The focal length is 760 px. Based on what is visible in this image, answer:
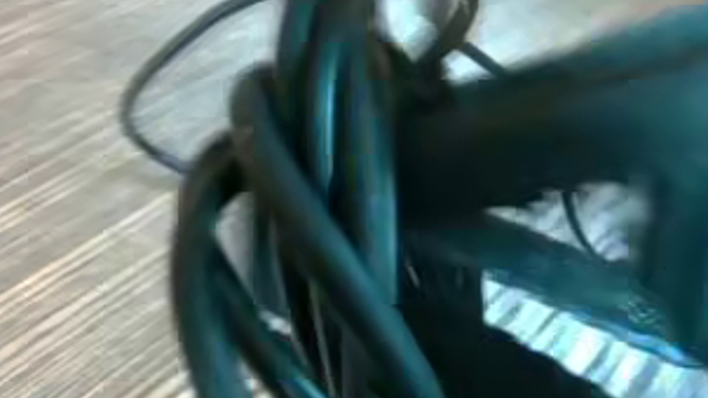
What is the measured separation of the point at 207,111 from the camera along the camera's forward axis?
0.248m

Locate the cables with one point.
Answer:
(322, 225)

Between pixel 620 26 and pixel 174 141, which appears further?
pixel 620 26

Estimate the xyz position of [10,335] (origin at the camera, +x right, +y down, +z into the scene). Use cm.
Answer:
(-9.3, 3.7, 21.1)

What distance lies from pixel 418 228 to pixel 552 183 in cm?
1.7

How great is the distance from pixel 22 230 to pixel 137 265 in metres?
0.033

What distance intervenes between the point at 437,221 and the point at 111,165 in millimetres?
169

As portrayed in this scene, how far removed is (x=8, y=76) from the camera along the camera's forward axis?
0.727ft

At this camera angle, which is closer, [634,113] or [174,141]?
[634,113]

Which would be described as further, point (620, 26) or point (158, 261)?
point (620, 26)

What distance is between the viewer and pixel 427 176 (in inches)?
3.21

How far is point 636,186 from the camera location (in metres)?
0.072

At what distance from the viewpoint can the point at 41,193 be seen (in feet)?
0.724

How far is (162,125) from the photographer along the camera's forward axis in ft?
0.788

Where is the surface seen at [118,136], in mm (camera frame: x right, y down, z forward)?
(-70, -19, 234)

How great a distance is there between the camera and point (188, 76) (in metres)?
0.247

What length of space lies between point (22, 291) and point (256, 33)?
110 mm

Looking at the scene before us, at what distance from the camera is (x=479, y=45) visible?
30.8 centimetres
